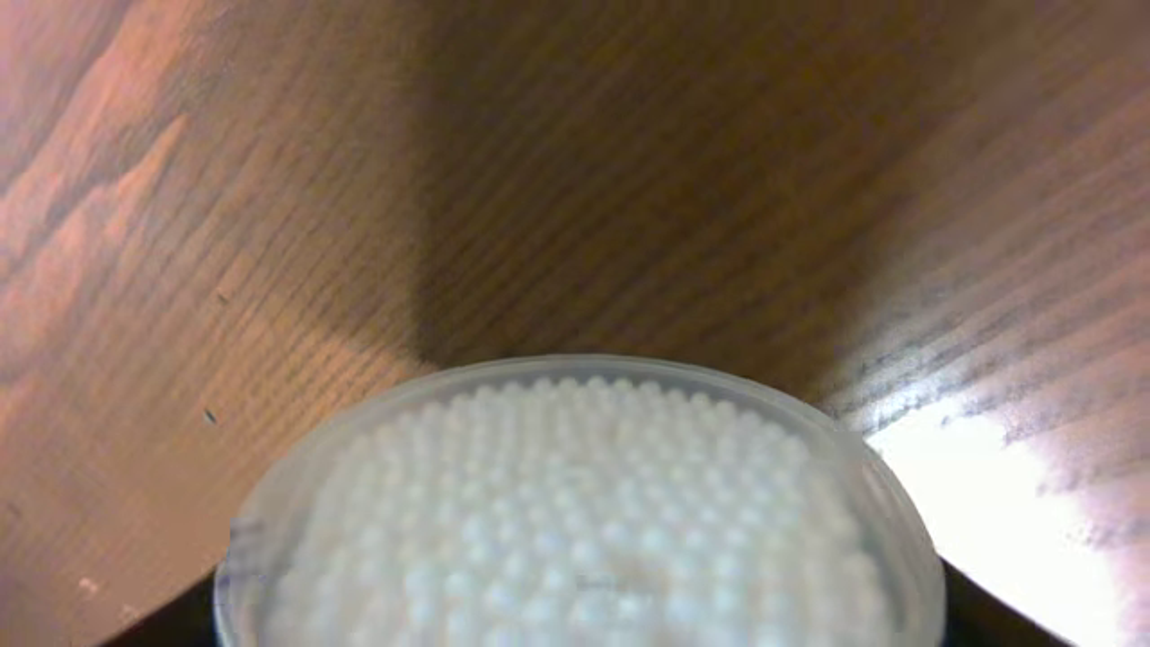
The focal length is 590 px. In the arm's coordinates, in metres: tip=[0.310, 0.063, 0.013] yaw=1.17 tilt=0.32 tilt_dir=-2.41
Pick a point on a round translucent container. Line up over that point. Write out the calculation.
Round translucent container: at (689, 378)
Where the gripper would land: (606, 457)
Gap right in the picture ≈ 0.015 m
Gap up in the picture ≈ 0.021 m
Picture right, in the arm's axes = (cos(yaw), sin(yaw)) = (cos(1.17), sin(1.17)) = (0.390, 0.921)
Picture up, in the arm's axes = (-sin(yaw), cos(yaw)) = (-0.921, 0.390)
Move = gap right × picture right + gap up × picture up = 0.015 × (0.390, 0.921) + 0.021 × (-0.921, 0.390) = (-0.013, 0.022) m
New position = tip + move = (0.310, 0.063) + (-0.013, 0.022) = (0.297, 0.085) m
Distance to move = √((-0.013)² + 0.022²) = 0.026 m
Lined up already (within 0.02 m)? 0.026 ≥ 0.02, so no
